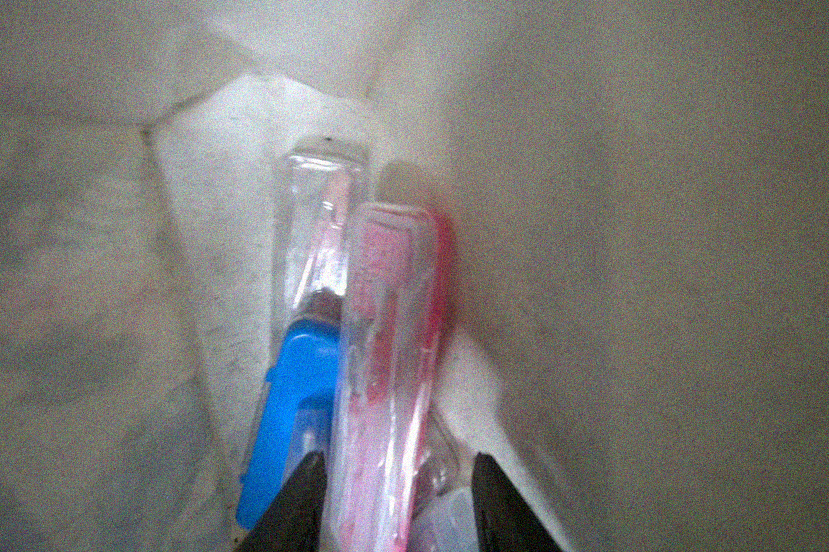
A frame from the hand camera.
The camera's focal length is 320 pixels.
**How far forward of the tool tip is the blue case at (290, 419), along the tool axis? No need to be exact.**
55 mm

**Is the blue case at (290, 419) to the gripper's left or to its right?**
Left

